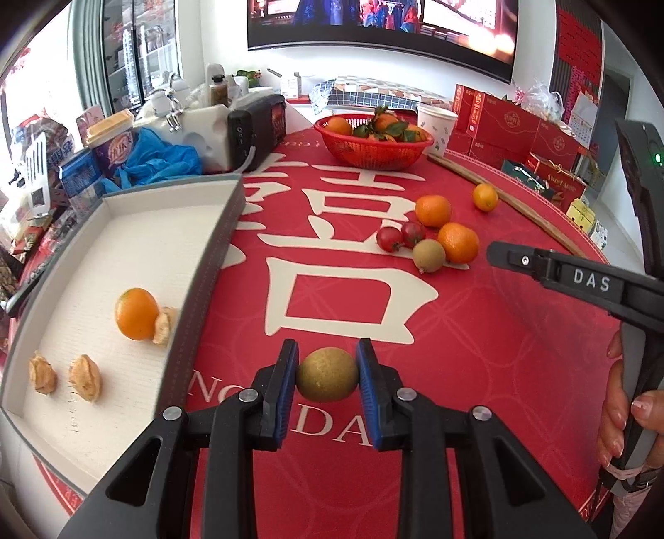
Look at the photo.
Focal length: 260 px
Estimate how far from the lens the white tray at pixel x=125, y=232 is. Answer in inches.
It's 8.8in away.
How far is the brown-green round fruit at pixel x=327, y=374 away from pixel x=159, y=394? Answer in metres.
About 0.082m apart.
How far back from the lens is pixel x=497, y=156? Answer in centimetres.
107.6cm, roughly.
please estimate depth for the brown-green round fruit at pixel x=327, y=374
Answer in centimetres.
About 10.0cm from the camera.
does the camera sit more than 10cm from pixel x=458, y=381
yes
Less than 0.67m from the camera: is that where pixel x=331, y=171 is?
yes
